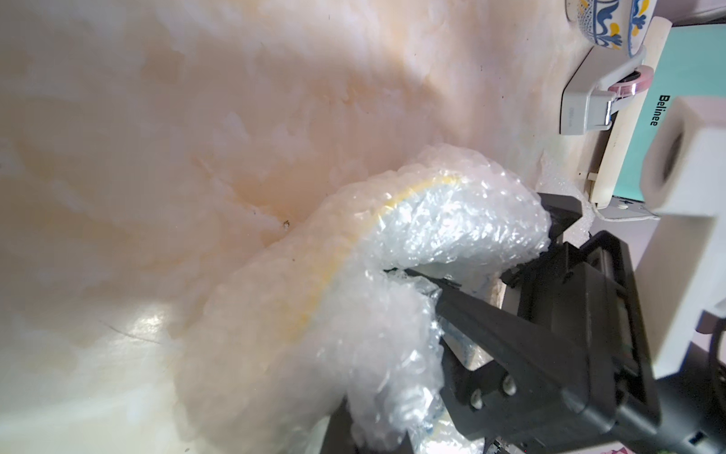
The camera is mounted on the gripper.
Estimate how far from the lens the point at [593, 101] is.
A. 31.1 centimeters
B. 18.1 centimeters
A
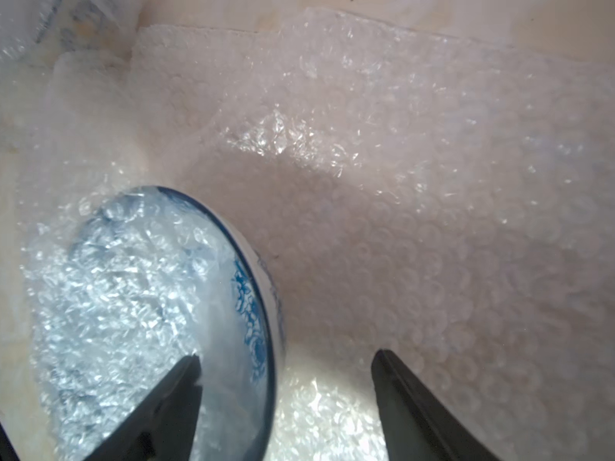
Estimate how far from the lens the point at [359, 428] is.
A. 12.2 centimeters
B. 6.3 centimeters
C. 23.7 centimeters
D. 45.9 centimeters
A
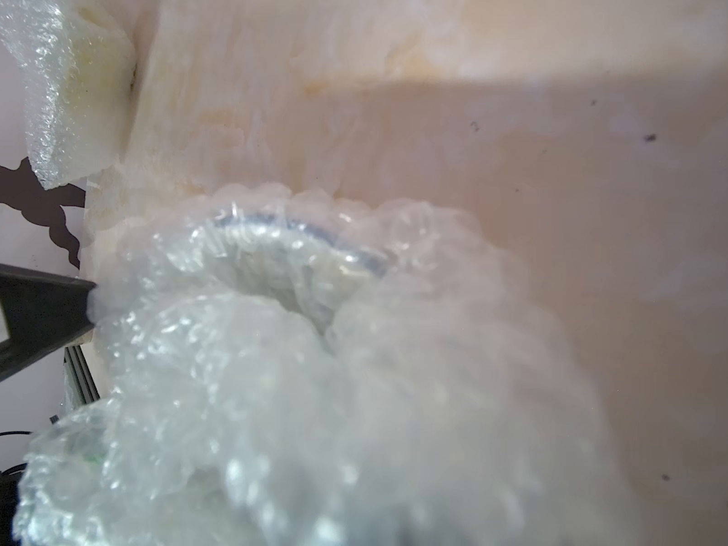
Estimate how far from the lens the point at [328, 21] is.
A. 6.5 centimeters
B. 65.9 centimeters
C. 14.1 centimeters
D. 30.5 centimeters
C
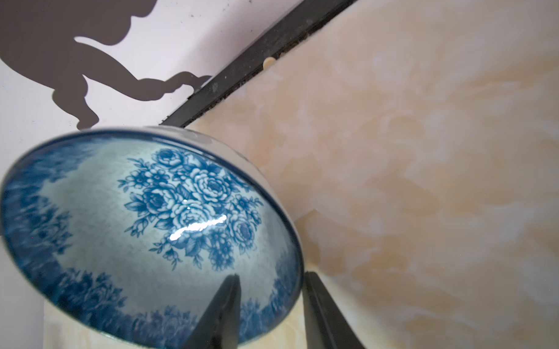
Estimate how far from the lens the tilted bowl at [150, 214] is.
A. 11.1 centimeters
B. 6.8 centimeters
A
